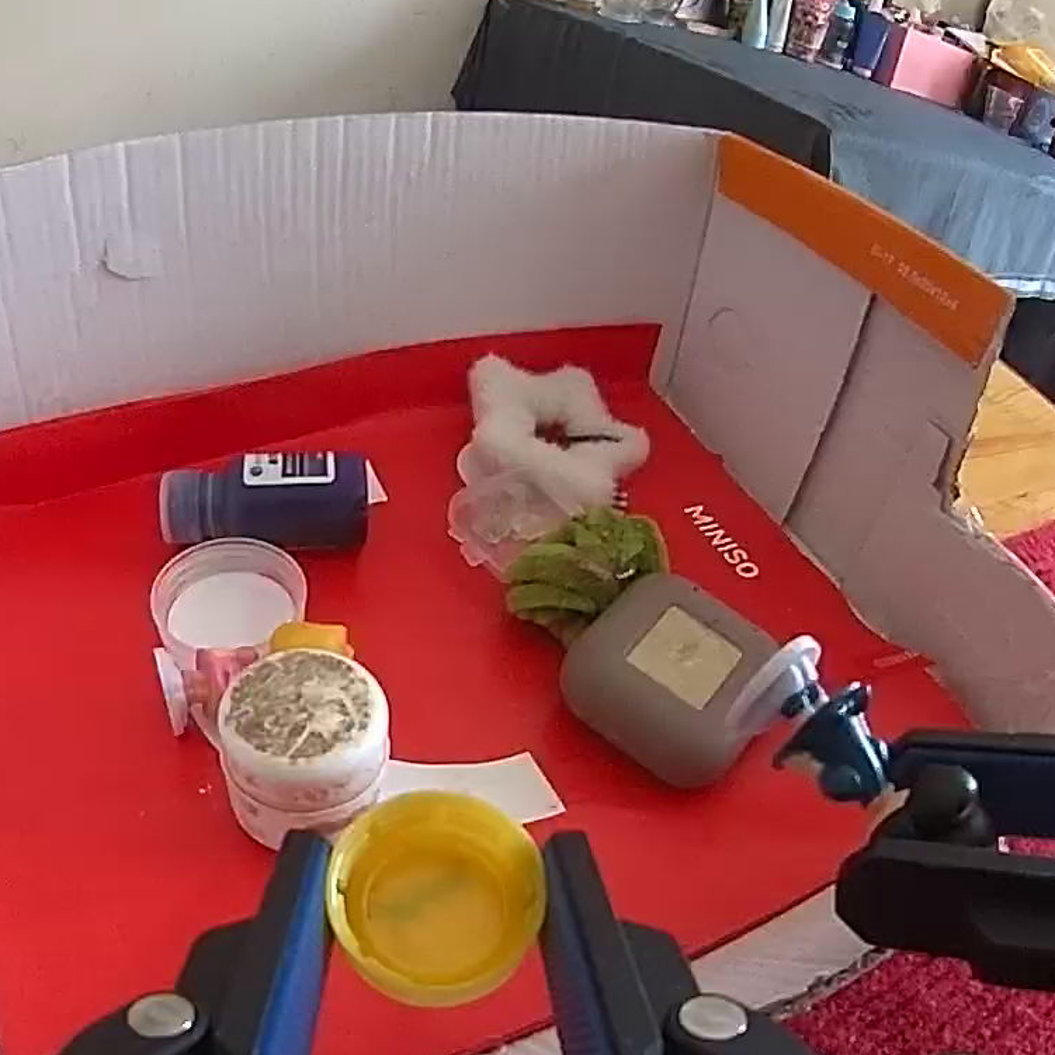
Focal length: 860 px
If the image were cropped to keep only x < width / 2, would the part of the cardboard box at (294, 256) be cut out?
no
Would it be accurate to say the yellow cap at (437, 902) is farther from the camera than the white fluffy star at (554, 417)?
no
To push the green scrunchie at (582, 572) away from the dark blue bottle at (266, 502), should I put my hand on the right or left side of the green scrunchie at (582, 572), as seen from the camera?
left
